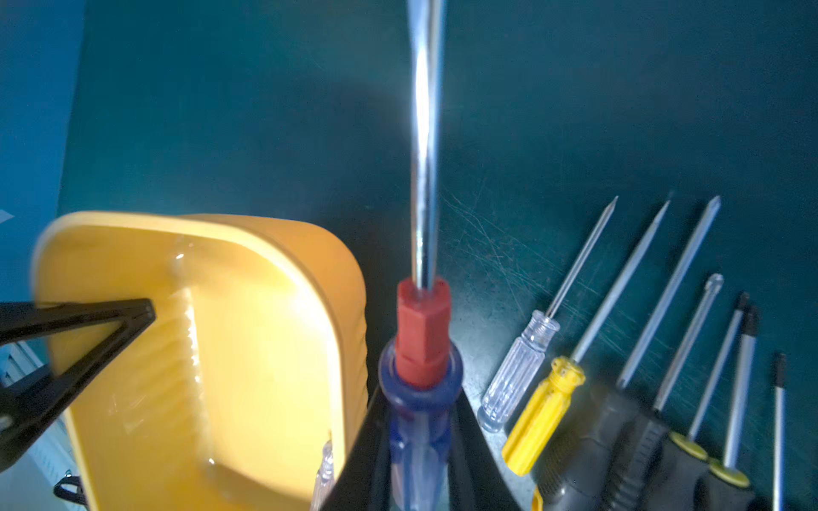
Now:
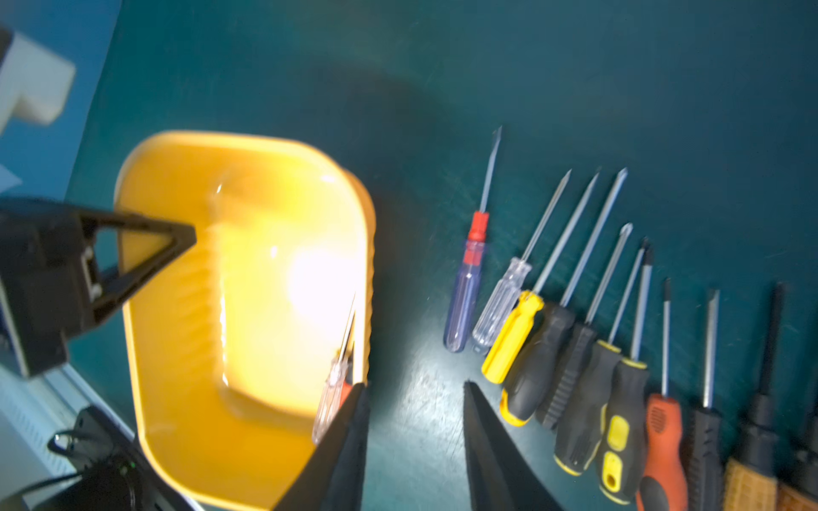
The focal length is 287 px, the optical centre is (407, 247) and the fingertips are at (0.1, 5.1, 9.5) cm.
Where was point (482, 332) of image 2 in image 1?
[494, 404]
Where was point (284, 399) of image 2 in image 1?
[278, 479]
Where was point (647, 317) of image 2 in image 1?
[750, 406]
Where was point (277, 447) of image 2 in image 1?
out of view
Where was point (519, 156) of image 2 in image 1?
[550, 176]
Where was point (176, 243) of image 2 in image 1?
[125, 328]
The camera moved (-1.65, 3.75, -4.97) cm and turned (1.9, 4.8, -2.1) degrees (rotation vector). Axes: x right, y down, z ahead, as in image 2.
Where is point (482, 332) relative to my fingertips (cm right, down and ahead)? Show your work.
Match in image 1: (494, 404)
Lens distortion: small
With the camera's turn undone = (494, 404) rotated by (-1.9, -4.8, 2.1) degrees = (464, 416)
Parallax in y = 416 − 332 = 84 px
Pixels from centre = 416 − 247 = 169 px
Depth = (focal length × move down − pixels from centre × move ahead) ÷ parallax = (287 × 3.75 − 169 × (-4.97)) ÷ 84 = (1076.25 − (-839.93)) ÷ 84 = 1916.18 ÷ 84 = 22.8 cm
Right of the camera ≈ 6.0 cm
Down from the camera ≈ 6.3 cm
From the fingertips = (right, down, depth) − fingertips = (6.0, 6.3, 22.8) − (0.1, 5.1, 9.5) = (5.9, 1.2, 13.3) cm
Between the fingers? no
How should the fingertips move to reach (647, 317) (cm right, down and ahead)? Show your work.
Match in image 1: (750, 406)
Lens distortion: small
With the camera's turn undone = (750, 406) rotated by (-1.9, -4.8, 2.1) degrees = (697, 415)
Parallax in y = 415 − 317 = 98 px
Pixels from centre = 415 − 247 = 168 px
Depth = (focal length × move down − pixels from centre × move ahead) ÷ parallax = (287 × 3.75 − 168 × (-4.97)) ÷ 98 = (1076.25 − (-834.96)) ÷ 98 = 1911.21 ÷ 98 = 19.5 cm
Right of the camera ≈ 16.4 cm
Down from the camera ≈ 4.4 cm
From the fingertips = (right, down, depth) − fingertips = (16.4, 4.4, 19.5) − (0.1, 5.1, 9.5) = (16.3, -0.7, 10.0) cm
Between the fingers? no
